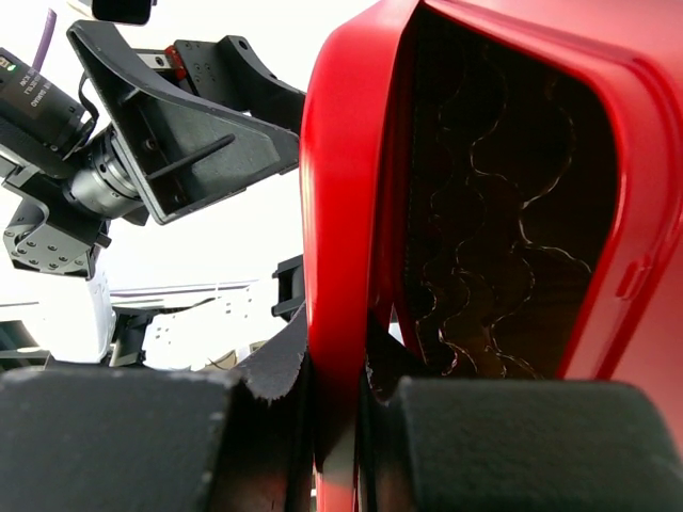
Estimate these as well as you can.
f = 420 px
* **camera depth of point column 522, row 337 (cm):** 13.1
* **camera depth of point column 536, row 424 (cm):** 3.2
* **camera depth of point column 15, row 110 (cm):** 24.1
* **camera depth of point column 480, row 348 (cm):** 17.9
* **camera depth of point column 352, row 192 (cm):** 7.7
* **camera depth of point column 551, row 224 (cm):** 10.7
